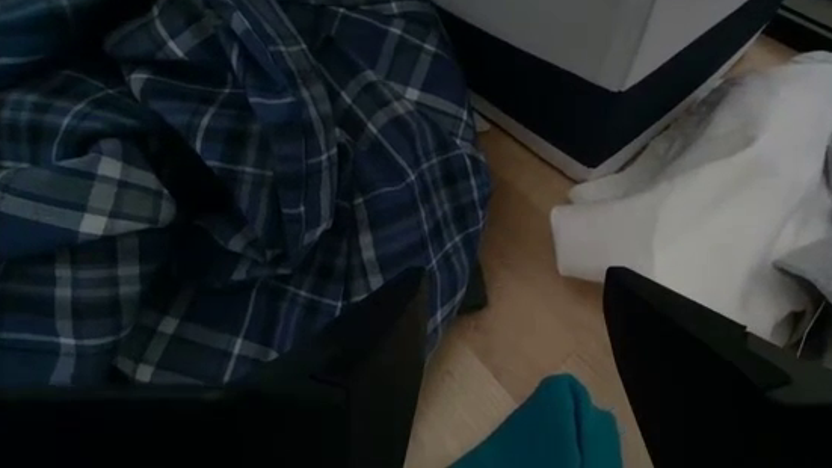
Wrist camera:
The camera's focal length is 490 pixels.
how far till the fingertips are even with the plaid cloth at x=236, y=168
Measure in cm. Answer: The axial distance from the jaws to the plaid cloth at x=236, y=168 is 5.0 centimeters.
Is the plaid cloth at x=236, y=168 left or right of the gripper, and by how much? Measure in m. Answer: The lateral move that lines the hand up with the plaid cloth at x=236, y=168 is 0.083 meters to the left.
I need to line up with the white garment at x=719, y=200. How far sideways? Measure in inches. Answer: For the fingers to line up with the white garment at x=719, y=200, the hand should shift 3.9 inches to the right.
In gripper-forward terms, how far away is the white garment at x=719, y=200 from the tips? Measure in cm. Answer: Looking down the gripper's axis, the fingertips are behind the white garment at x=719, y=200 by 10.7 centimeters.
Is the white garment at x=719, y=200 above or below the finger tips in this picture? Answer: The white garment at x=719, y=200 appears above the finger tips in the picture.
